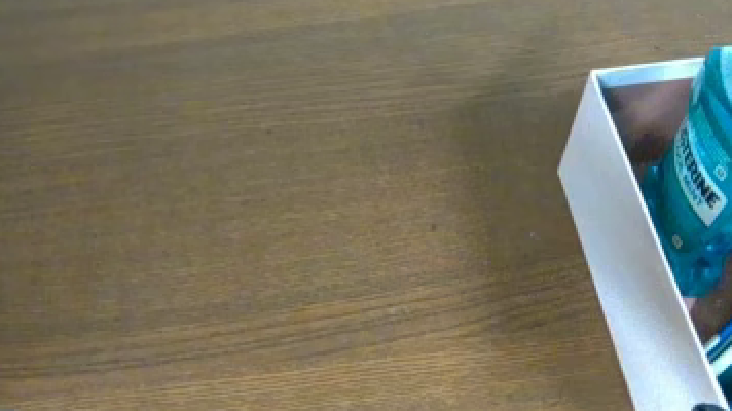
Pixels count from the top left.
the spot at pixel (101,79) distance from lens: 50.3 cm.
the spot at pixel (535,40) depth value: 50.3 cm.
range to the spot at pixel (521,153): 44.5 cm.
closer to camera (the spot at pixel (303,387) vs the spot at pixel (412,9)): The spot at pixel (303,387).
